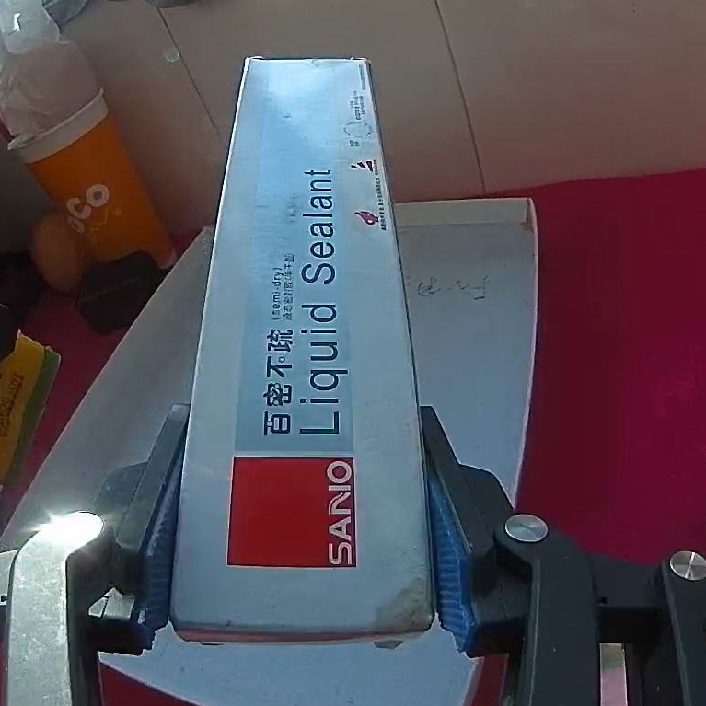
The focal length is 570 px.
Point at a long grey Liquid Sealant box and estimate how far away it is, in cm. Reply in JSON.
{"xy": [304, 526], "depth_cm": 8.7}
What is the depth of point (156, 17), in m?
0.392
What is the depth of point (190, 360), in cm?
39.0
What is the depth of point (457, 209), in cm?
35.3
